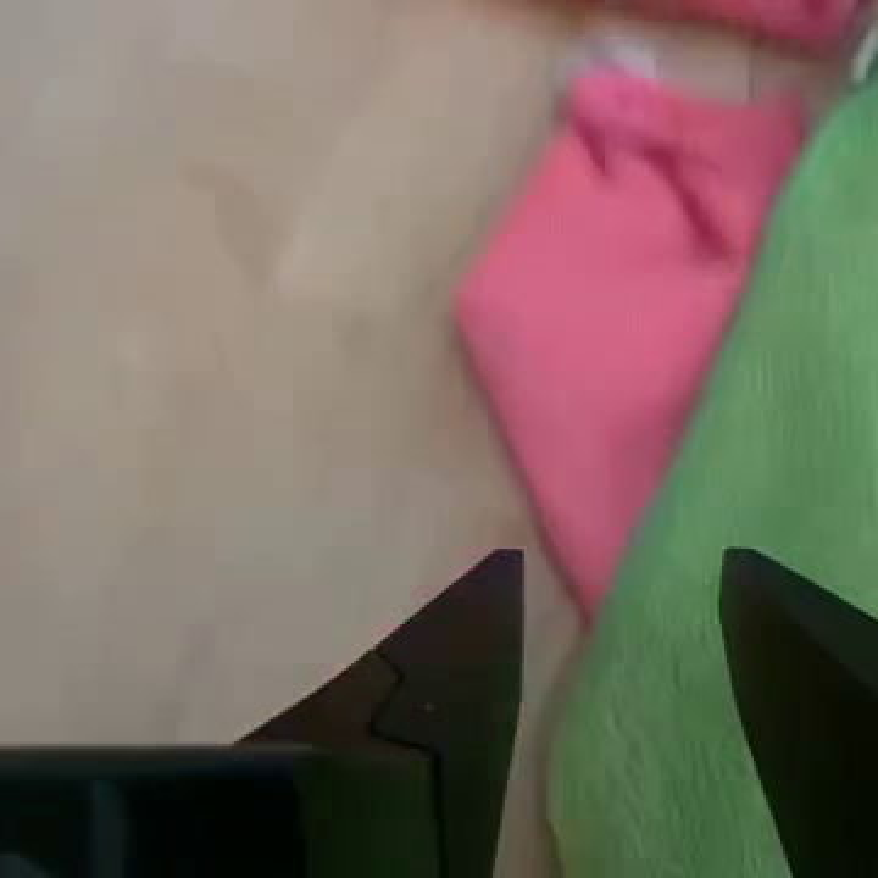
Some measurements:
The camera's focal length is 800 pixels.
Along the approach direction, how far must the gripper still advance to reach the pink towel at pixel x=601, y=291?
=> 63 mm
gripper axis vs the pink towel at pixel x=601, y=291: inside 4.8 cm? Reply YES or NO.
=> YES
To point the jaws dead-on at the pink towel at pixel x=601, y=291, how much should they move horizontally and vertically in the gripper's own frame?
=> left 2 mm; up 29 mm
